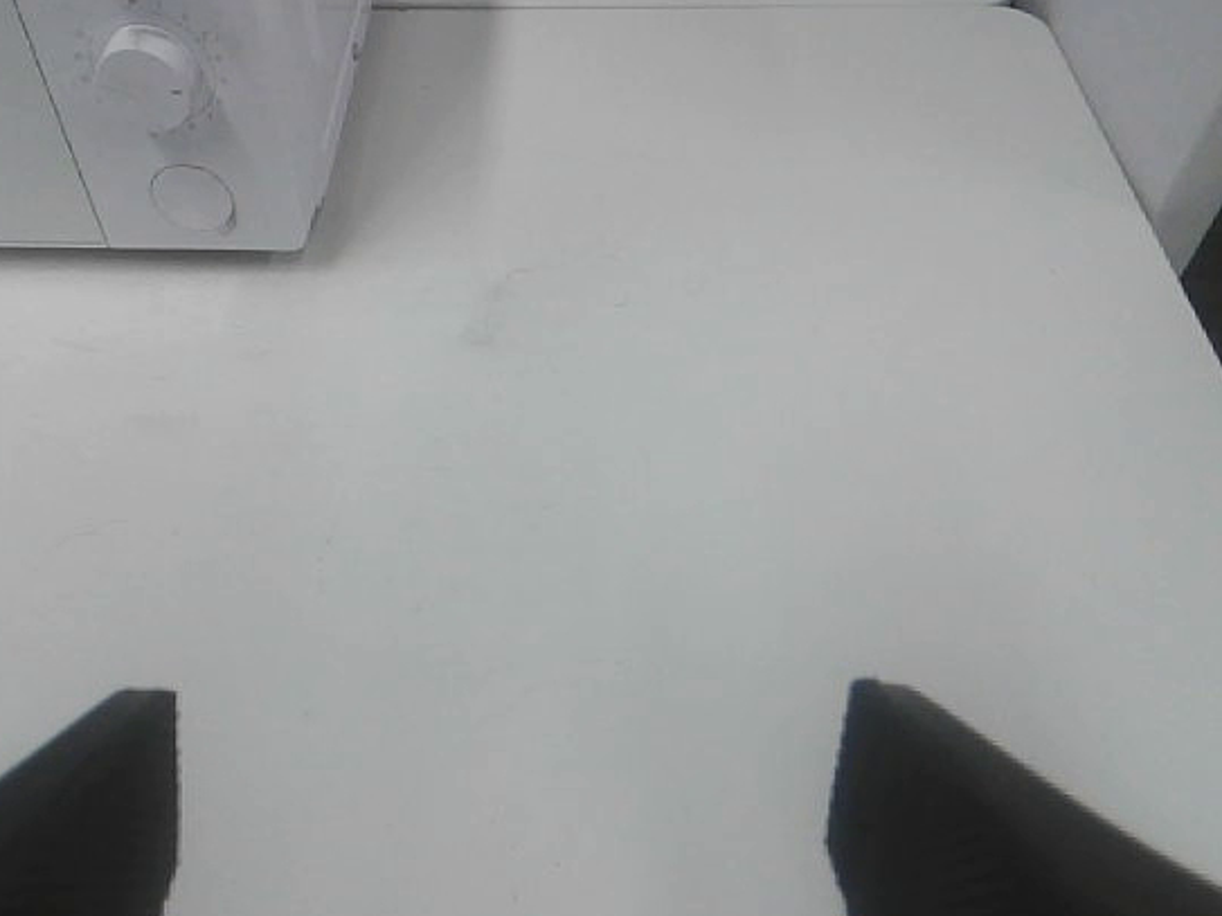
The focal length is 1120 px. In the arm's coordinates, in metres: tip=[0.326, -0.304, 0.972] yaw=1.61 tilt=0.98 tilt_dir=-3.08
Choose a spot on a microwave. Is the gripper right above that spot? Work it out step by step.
Microwave: pixel (82, 113)
Spot straight below the gripper: below the picture
Offset right in the picture ≈ -0.174 m
Offset up in the picture ≈ 0.353 m
Picture right, in the arm's axes = (cos(yaw), sin(yaw)) = (cos(1.61), sin(1.61)) = (-0.039, 0.999)
Picture up, in the arm's axes = (-sin(yaw), cos(yaw)) = (-0.999, -0.039)
Move = offset right · picture right + offset up · picture up = -0.174 · (-0.039, 0.999) + 0.353 · (-0.999, -0.039) = (-0.346, -0.188) m
Target = tip + move = (0.326, -0.304) + (-0.346, -0.188) = (-0.020, -0.492) m
Distance to move = √((-0.346)² + (-0.188)²) = 0.394 m
Lined up (within 0.02 m)? 0.394 ≥ 0.02, so no
